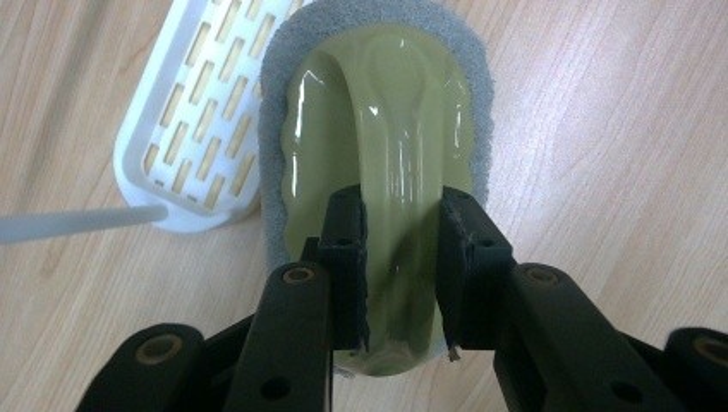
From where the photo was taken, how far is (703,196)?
0.183 m

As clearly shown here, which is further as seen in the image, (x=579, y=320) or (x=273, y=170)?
(x=273, y=170)

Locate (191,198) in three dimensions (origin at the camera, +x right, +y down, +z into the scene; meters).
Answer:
(-0.083, -0.003, 0.181)

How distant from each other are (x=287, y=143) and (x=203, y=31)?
101mm

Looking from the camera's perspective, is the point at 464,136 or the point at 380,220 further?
the point at 464,136

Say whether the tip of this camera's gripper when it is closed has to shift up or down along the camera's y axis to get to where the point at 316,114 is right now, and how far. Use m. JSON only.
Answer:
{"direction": "up", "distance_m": 0.033}

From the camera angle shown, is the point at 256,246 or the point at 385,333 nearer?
the point at 385,333

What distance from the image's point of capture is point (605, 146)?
0.184 m

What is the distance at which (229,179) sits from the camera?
18.0 cm

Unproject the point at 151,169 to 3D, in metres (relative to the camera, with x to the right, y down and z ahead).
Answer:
(-0.102, -0.018, 0.180)

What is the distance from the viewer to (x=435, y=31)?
0.388ft

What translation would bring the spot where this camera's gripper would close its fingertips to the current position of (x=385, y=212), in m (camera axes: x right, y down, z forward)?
(-0.005, -0.005, -0.018)

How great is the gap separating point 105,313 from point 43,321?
3.6 cm

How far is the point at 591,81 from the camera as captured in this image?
18.2 centimetres

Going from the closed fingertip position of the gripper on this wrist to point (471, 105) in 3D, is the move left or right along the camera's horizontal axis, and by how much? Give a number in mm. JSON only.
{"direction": "right", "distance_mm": 27}

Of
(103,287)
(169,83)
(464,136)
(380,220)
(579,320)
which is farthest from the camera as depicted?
(103,287)

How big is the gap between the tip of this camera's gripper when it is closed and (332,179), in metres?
0.025

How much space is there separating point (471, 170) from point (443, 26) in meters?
0.049

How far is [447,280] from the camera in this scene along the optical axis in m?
0.089

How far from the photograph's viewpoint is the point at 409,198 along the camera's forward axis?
0.095m

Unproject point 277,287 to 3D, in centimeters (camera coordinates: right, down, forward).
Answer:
(-1.6, 1.5, 6.9)

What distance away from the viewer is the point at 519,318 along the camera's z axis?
68 millimetres

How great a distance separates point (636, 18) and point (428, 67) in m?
0.153

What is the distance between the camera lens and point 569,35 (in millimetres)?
181

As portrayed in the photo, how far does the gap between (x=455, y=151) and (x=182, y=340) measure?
0.089 meters

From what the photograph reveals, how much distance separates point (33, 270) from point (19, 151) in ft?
0.211

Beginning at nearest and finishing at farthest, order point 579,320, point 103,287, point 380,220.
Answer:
point 579,320
point 380,220
point 103,287
